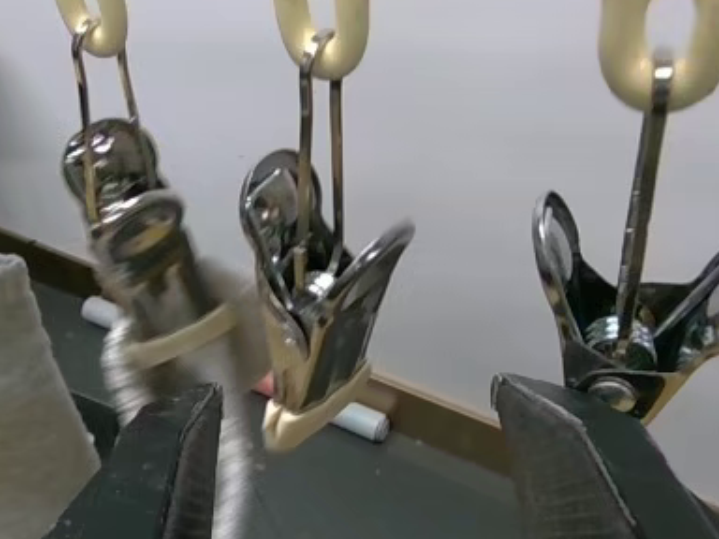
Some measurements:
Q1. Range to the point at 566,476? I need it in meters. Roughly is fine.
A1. Depth: 0.08 meters.

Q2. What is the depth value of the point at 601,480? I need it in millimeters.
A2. It's 73 millimeters away.

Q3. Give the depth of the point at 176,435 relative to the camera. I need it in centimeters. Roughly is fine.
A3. It's about 8 centimeters away.

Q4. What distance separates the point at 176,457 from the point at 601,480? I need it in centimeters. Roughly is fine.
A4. That's roughly 4 centimeters.

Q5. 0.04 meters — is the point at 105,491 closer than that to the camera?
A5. Nope

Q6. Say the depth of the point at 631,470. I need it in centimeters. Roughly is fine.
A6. About 7 centimeters.

